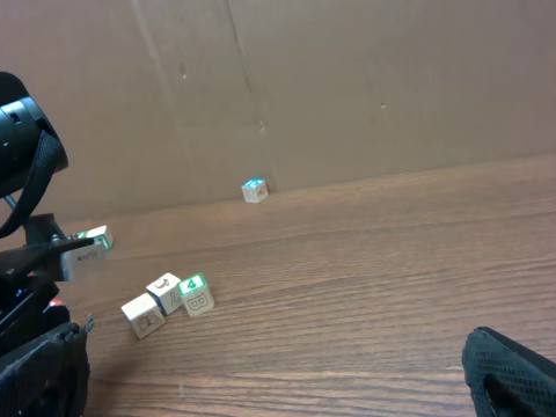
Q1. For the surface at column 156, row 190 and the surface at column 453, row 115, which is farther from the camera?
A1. The surface at column 156, row 190.

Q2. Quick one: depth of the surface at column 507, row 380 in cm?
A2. About 7.9 cm.

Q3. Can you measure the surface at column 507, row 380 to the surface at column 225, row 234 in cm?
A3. About 49.6 cm.

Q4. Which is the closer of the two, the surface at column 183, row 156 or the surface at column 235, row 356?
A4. The surface at column 235, row 356.

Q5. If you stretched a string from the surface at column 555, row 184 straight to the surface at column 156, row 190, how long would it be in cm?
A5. About 62.6 cm.

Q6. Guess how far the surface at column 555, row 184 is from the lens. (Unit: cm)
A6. About 45.9 cm.

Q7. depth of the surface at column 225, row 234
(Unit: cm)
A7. About 55.8 cm.

